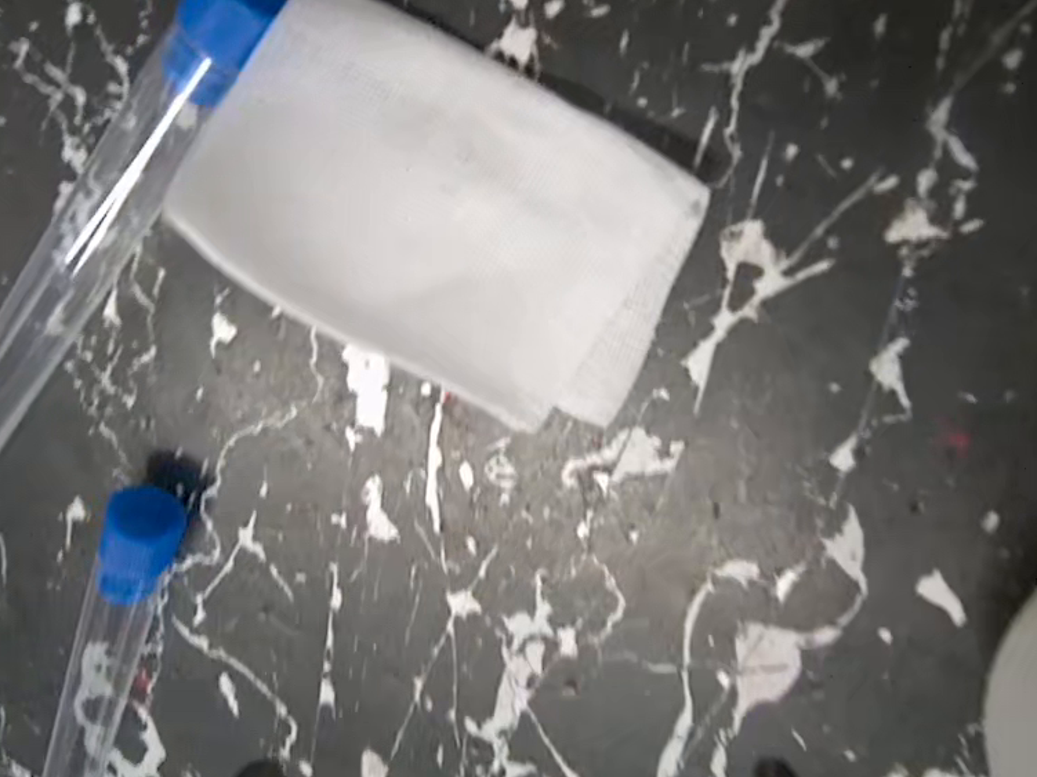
<question>Which way, up or down in the image, would the blue cap at (232, 3) have to slide to end up at the white cloth at (408, 198)?
A. down
B. up</question>
<answer>A.</answer>
<question>In terms of the image's left and right, which way does the white cloth at (408, 198) go to reach the blue cap at (232, 3)?
A. right
B. left</question>
<answer>B.</answer>
<question>With an aperture of 3 centimeters, is the gripper too narrow for the white cloth at (408, 198)?
A. No
B. Yes</question>
<answer>B.</answer>
